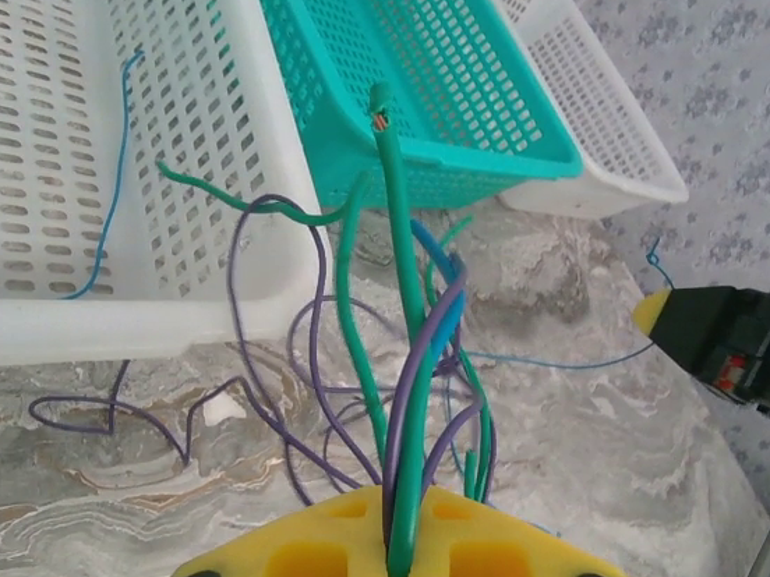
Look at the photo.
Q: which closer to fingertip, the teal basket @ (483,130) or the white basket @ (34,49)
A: white basket
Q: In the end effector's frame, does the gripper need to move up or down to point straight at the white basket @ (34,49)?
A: up
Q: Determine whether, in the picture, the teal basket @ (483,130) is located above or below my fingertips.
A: above
